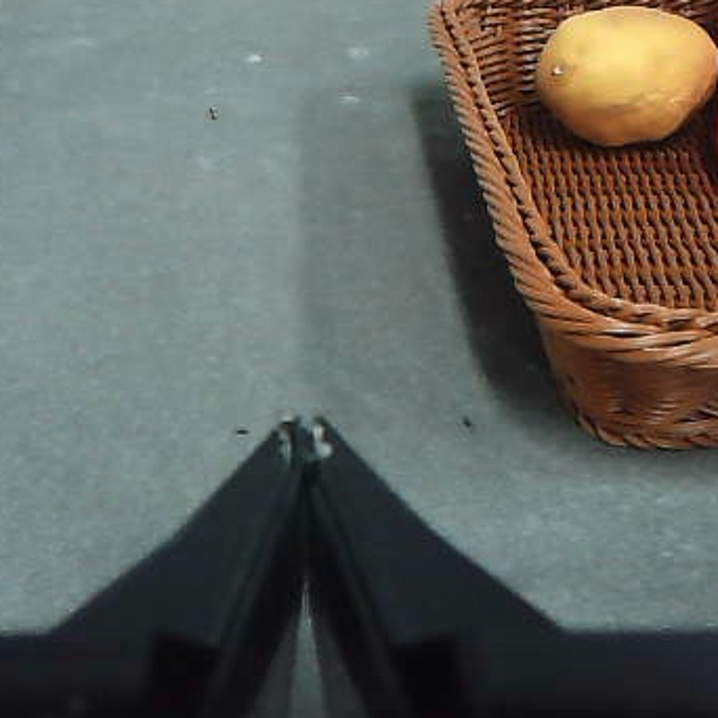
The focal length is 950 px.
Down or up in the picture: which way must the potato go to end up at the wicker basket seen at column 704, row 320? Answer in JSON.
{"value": "down"}
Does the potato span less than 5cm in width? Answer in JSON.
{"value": false}
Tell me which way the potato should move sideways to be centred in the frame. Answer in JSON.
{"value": "left"}
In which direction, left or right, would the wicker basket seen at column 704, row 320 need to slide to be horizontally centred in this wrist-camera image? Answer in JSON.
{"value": "left"}
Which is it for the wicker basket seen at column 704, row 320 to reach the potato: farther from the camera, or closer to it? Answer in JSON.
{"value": "farther"}
